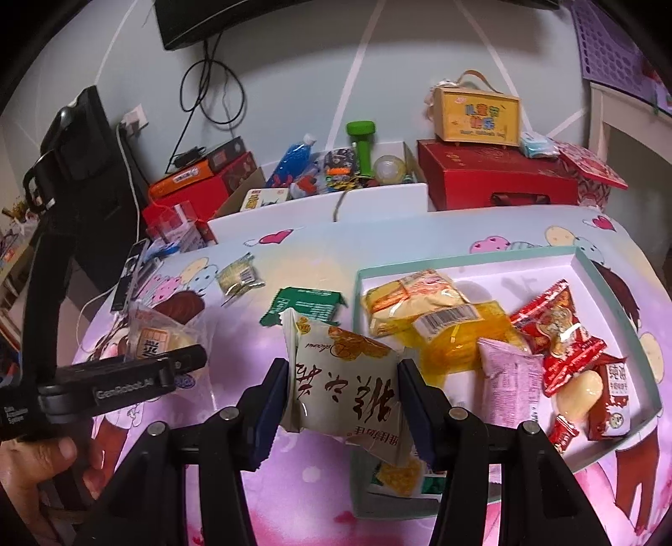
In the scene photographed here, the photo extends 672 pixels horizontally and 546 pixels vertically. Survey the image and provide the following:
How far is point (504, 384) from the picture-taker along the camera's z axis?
0.451 ft

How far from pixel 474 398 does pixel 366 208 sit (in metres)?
0.325

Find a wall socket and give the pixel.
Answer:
(135,117)

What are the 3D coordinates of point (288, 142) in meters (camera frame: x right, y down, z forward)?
(-0.141, -0.422, 0.606)

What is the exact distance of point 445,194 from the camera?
1.318 feet

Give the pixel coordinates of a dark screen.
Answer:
(235, 16)

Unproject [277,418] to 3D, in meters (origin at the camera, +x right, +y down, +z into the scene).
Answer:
(-0.025, 0.049, 0.094)

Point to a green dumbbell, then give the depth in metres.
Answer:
[364, 143], 0.550 metres

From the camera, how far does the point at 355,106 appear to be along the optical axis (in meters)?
0.518

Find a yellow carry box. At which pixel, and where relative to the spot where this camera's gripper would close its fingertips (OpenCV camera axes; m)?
(476, 115), offset (0.301, -0.437, 0.279)

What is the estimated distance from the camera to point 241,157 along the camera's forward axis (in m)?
0.596

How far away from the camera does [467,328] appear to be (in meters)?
0.170

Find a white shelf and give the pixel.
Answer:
(630, 109)

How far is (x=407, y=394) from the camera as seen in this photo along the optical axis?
99 millimetres

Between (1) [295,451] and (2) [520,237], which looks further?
(2) [520,237]

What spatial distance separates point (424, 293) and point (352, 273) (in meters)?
0.118

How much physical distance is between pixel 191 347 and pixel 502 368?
0.725 feet

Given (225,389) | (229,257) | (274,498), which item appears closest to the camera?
(274,498)

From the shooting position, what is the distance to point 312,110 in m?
0.536

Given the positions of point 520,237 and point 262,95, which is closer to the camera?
point 520,237

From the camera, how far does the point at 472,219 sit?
1.141ft

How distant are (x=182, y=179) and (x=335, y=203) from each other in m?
0.418
